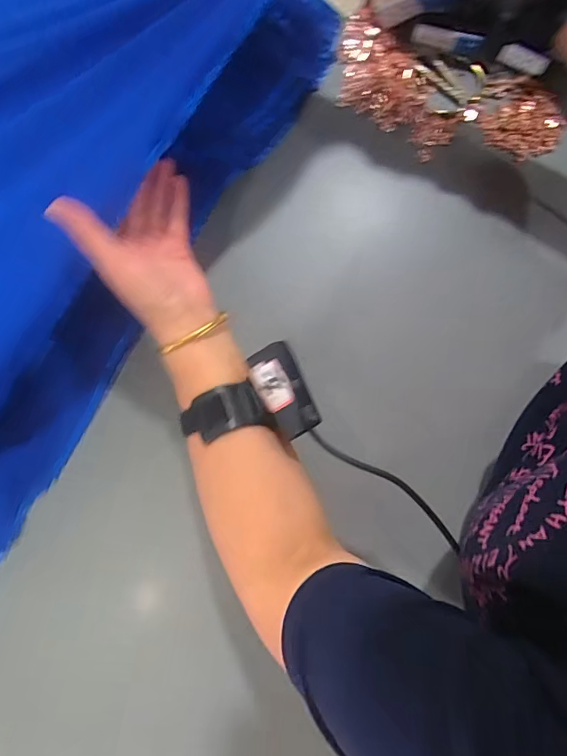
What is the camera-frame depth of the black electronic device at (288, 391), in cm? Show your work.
Opposite edges: (262, 348), (303, 435)
Actual span parallel to the image plane ≈ 7.2 cm
Span in the image = √((303 − 262)² + (435 − 348)²) = 96 px
Focal length ≈ 450 px
Depth = focal length × actual span / span in the image = 450 × 7.2 / 96 = 33.8 cm
